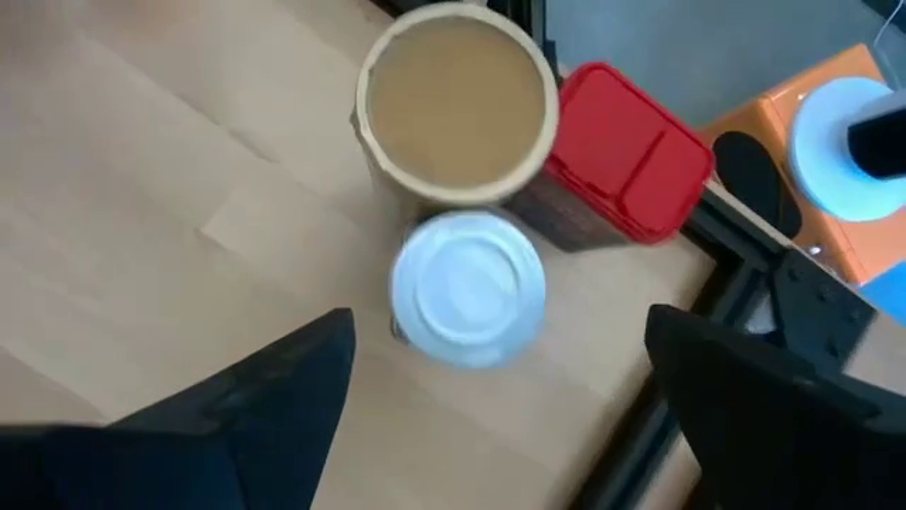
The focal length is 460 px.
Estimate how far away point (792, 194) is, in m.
0.964
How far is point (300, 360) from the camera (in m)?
0.080
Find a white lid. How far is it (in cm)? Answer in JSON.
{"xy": [467, 278], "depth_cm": 12.8}
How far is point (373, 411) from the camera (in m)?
0.231
